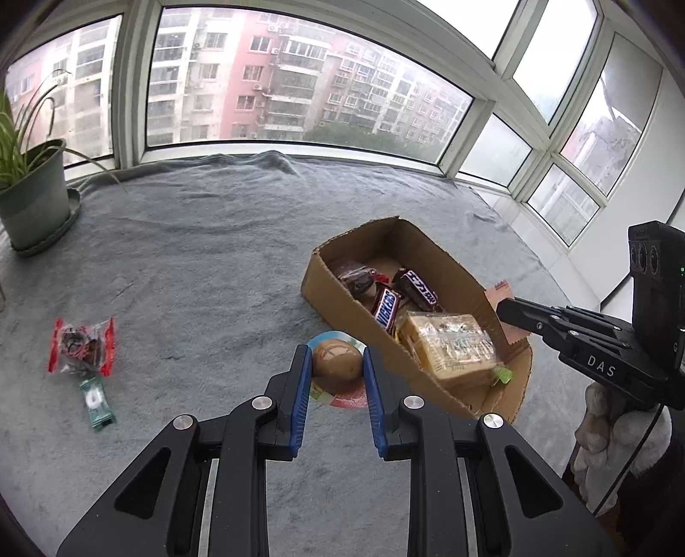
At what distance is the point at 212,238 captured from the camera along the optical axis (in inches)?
11.77

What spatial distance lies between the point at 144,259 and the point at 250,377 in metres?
0.186

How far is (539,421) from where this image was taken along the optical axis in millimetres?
266

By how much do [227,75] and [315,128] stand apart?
0.238 meters

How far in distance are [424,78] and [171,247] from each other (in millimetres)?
678

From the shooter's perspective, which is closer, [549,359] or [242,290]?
[242,290]

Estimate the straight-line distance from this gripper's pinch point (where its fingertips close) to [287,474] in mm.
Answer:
126

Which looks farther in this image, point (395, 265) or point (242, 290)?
point (395, 265)

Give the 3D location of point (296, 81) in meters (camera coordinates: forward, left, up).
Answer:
(0.408, 0.082, 0.406)

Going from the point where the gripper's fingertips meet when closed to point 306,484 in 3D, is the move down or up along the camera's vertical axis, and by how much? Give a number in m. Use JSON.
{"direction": "down", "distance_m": 0.123}

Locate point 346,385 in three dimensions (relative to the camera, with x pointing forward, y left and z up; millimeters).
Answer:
(115, -4, -46)

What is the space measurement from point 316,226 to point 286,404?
1.077 ft

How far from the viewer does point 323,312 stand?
269 mm

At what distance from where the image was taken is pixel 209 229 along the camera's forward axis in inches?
12.09

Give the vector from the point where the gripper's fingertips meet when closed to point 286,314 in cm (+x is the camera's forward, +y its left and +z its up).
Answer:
(13.5, 5.2, 0.4)

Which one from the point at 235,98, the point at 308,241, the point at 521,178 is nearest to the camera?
the point at 308,241

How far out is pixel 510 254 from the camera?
58.6 centimetres

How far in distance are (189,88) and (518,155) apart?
134.5cm

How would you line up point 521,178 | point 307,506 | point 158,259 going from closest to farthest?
1. point 307,506
2. point 158,259
3. point 521,178

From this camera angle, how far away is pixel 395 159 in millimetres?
677

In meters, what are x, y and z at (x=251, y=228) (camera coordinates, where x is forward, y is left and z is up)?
(0.333, 0.114, 0.075)

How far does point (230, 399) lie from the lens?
193 millimetres

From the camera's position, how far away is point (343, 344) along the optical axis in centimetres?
12.1

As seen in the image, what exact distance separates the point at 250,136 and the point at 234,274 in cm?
35.5

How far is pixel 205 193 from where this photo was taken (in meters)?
0.350

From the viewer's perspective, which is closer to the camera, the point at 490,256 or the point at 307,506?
the point at 307,506

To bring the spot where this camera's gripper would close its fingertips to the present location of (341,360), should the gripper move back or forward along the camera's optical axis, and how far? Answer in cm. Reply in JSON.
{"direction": "back", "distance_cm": 1.8}
